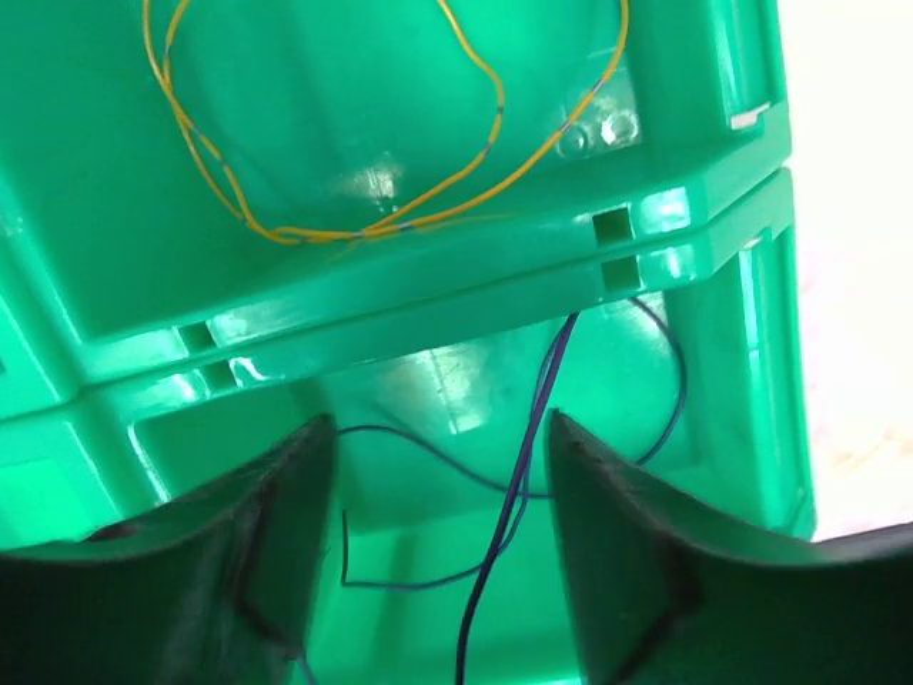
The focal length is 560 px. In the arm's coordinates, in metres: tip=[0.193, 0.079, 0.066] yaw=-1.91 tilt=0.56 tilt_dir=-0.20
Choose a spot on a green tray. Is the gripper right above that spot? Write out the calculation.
Green tray: at (344, 106)
Going straight down, the gripper lands at: (457, 355)
Error right in the picture ≈ -0.035 m
Error up in the picture ≈ 0.082 m
Picture right, in the arm's axes = (cos(yaw), sin(yaw)) = (cos(-1.91), sin(-1.91)) = (-0.333, -0.943)
Picture up, in the arm's axes = (-sin(yaw), cos(yaw)) = (0.943, -0.333)
Move = error right · picture right + error up · picture up = -0.035 · (-0.333, -0.943) + 0.082 · (0.943, -0.333) = (0.089, 0.006) m
Target = tip + move = (0.193, 0.079) + (0.089, 0.006) = (0.282, 0.085) m
Length of the move = √(0.089² + 0.006²) = 0.089 m
Lined up (within 0.02 m)? 0.089 ≥ 0.02, so no
